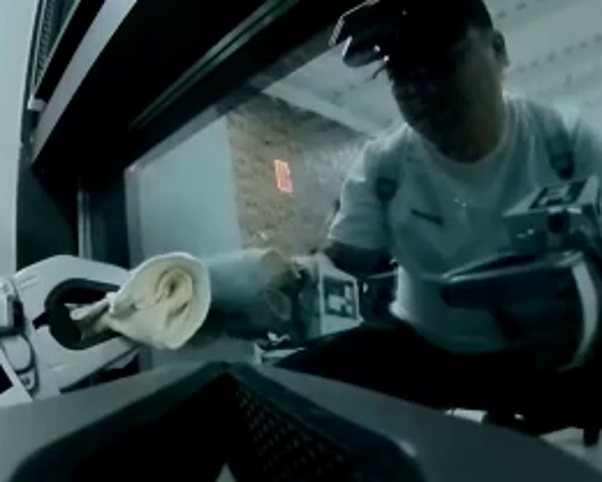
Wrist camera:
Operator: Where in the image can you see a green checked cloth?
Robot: No green checked cloth in view
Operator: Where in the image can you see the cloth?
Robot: column 163, row 297
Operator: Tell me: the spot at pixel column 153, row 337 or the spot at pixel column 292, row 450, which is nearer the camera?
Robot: The spot at pixel column 292, row 450
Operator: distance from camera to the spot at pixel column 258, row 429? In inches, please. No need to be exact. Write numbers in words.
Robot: Four inches
